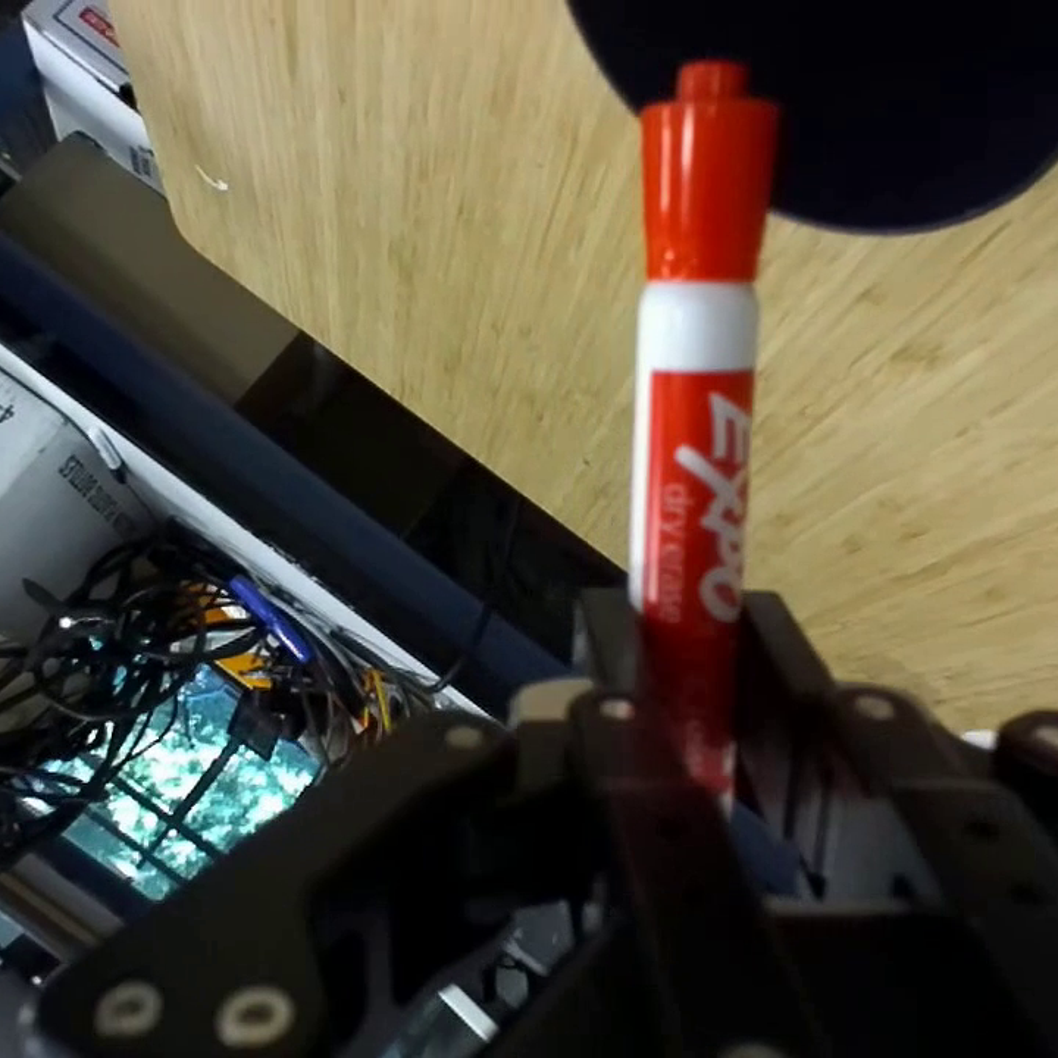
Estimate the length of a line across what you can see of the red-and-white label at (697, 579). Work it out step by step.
True span ≈ 1.4 cm
Edges: (642, 577), (741, 582)
Span in the image = sqrt((741 - 642)^2 + (582 - 577)^2) = 99 px
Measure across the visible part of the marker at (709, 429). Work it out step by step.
True span ≈ 1.6 cm
Edges: (635, 424), (750, 432)
Span in the image = sqrt((750 - 635)^2 + (432 - 424)^2) = 115 px
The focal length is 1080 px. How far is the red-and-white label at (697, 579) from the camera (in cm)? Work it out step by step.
Depth = focal length * true span / span in the image = 1080 * 1.4 / 99 = 15.3 cm
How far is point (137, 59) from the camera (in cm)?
59.2
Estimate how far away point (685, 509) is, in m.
0.149
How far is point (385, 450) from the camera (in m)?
1.145
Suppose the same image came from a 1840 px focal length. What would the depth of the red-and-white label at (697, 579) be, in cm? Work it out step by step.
Depth = focal length * true span / span in the image = 1840 * 1.4 / 99 = 26.0 cm
